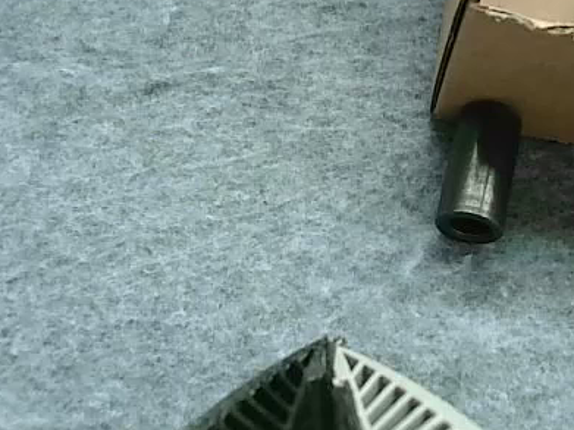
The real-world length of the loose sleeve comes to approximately 39 mm.
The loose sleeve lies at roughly 169 mm from the camera.
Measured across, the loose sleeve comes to 17 mm.
